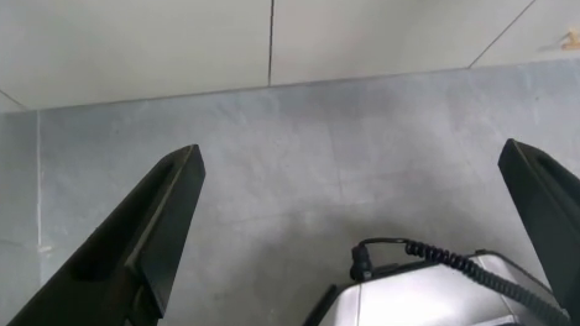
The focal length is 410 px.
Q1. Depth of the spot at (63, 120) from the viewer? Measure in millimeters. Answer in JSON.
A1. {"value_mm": 766}

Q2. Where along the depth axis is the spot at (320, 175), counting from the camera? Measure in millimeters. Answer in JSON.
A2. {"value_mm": 783}

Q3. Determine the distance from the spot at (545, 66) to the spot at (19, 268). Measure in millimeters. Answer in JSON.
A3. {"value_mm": 1120}

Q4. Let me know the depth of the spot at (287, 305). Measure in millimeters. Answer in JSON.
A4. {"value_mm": 712}

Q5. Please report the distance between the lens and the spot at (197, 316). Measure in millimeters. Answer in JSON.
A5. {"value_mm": 699}

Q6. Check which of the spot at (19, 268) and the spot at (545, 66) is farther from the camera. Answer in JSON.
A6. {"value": "spot at (545, 66)"}

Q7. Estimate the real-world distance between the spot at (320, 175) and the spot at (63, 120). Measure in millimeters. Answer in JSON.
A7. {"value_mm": 488}

